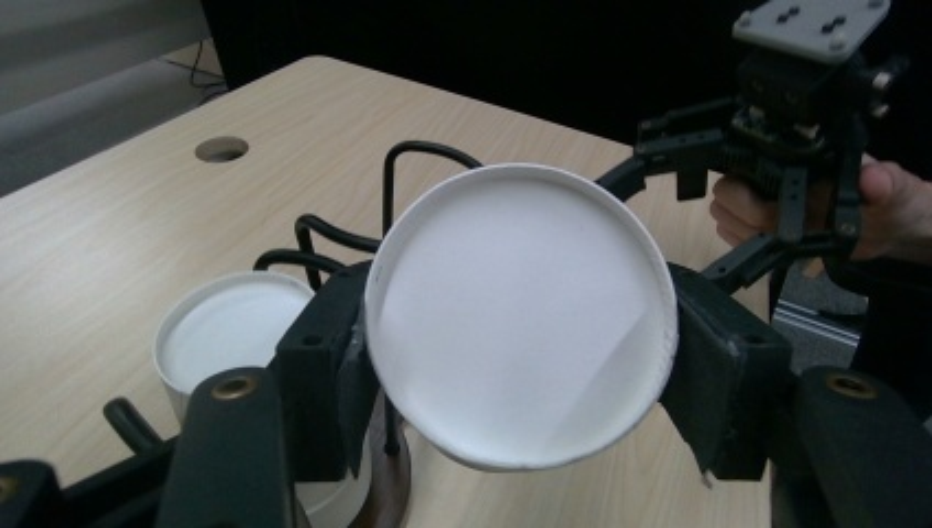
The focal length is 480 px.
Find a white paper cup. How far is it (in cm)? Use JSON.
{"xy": [522, 298], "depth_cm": 8.4}
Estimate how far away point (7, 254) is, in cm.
34.6
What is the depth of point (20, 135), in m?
1.45
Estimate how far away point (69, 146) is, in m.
1.47
